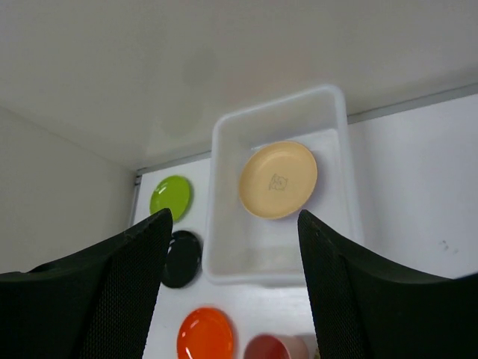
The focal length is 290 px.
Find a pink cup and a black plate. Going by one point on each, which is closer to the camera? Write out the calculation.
Pink cup: at (275, 348), depth ≈ 50.9 cm
Black plate: at (183, 259), depth ≈ 76.1 cm
Comparison: 50.9 < 76.1
Answer: pink cup
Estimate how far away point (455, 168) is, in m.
0.541
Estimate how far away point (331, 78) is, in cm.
59.2
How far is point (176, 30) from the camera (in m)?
0.497
